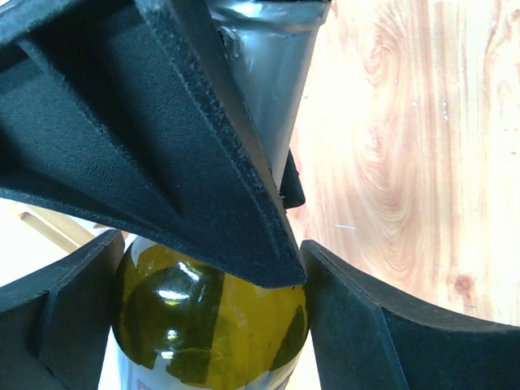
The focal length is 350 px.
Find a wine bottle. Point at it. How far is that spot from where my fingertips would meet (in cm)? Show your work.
Where the fingertips would meet: at (213, 242), depth ≈ 14.9 cm
Wine bottle: at (210, 331), depth ≈ 10.6 cm
Ahead = object depth − fingertip depth = 10.6 − 14.9 = -4.3 cm
Right of the fingertips ≈ -0.1 cm
Down from the fingertips ≈ 2.2 cm
Straight-line distance = √(ahead² + right² + down²) = √((-4.3)² + (-0.1)² + 2.2²) = 4.8 cm
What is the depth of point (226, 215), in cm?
7.9
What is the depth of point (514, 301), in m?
0.237
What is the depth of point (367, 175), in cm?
31.2
